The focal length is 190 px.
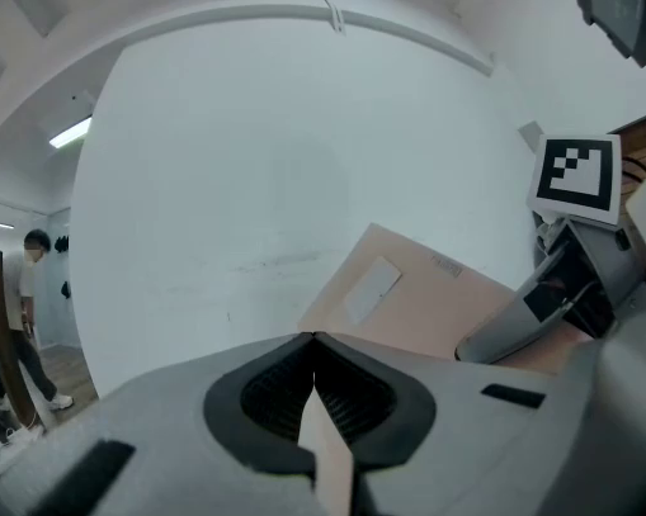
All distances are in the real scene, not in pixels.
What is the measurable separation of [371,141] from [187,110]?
584mm

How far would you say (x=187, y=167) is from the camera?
0.407 metres

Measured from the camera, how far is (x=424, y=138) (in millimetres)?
574

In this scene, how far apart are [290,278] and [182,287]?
271 mm

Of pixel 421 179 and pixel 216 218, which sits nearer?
pixel 216 218

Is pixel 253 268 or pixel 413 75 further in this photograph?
pixel 413 75

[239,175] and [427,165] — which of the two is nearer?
[239,175]

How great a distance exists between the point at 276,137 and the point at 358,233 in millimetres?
354

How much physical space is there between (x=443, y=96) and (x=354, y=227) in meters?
0.818

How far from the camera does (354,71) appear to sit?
1.738 feet

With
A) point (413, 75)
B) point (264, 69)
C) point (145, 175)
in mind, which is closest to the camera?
point (145, 175)

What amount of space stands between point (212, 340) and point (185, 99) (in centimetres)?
72.1

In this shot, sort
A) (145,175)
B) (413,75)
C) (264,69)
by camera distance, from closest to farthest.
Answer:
(145,175)
(264,69)
(413,75)

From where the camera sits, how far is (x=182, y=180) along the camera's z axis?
40.5cm

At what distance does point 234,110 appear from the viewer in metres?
0.435

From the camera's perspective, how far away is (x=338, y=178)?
49.6 centimetres

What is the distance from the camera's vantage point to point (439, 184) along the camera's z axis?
0.575 meters

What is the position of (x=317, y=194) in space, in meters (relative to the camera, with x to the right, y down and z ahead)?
(-0.013, -0.166, 0.482)

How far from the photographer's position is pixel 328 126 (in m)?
0.496

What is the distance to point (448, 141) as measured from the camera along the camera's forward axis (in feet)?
1.979

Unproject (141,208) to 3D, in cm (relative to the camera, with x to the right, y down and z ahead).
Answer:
(-48.4, -12.2, 37.8)

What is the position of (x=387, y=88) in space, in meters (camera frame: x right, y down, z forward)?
(0.260, -0.645, 0.556)

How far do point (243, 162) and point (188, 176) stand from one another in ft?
0.501
